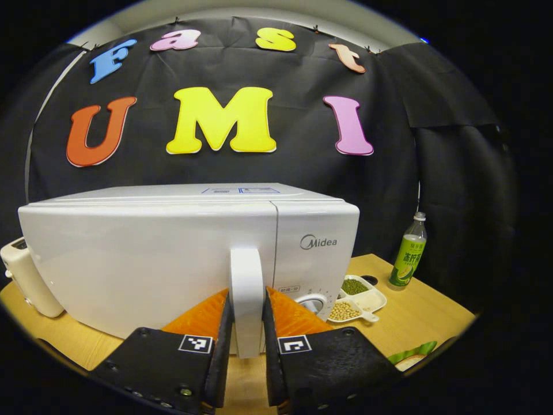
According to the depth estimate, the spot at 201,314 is 86 mm from the camera.
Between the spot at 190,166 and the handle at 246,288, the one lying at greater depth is the spot at 190,166.
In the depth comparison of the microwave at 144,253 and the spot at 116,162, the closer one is the microwave at 144,253.
